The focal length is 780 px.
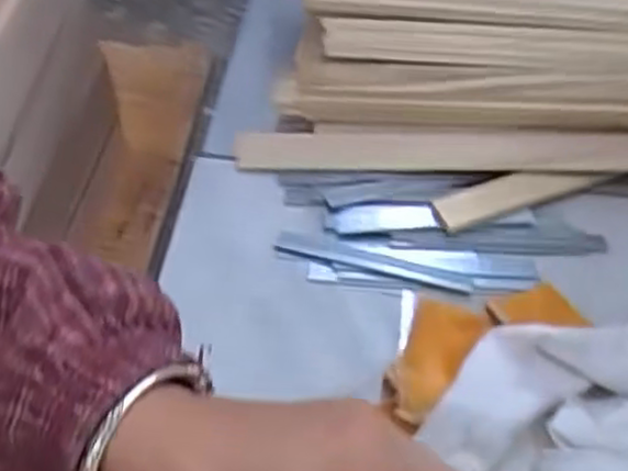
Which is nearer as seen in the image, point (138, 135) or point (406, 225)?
point (406, 225)

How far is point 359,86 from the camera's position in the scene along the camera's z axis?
0.482 meters

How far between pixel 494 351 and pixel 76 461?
7.92 inches

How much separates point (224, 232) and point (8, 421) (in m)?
0.226

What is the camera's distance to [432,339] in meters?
0.404

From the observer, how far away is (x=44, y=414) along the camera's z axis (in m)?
0.254

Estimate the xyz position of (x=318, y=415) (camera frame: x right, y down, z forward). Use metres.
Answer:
(0.002, 0.062, 0.264)

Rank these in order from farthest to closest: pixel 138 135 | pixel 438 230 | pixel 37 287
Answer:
pixel 138 135, pixel 438 230, pixel 37 287

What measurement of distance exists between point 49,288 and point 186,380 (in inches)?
2.17

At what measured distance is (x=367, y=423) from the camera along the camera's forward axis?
10.26 inches

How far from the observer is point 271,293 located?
0.441 metres

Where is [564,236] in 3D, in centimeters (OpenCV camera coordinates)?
(15.0, 0.1, 46.0)

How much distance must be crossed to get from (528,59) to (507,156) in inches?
2.29

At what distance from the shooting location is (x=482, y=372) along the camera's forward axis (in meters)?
0.358

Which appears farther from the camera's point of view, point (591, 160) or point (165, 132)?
point (165, 132)

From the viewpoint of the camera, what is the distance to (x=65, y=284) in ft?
0.875

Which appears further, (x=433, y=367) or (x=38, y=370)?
(x=433, y=367)

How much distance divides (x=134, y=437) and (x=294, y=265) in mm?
215

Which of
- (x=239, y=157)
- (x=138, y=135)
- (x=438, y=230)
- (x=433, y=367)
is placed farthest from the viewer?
(x=138, y=135)

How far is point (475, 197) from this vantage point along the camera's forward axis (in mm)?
469

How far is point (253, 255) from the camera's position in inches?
17.92

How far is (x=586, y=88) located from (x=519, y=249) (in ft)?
0.347

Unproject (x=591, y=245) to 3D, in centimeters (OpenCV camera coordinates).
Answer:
(16.5, 0.6, 45.7)
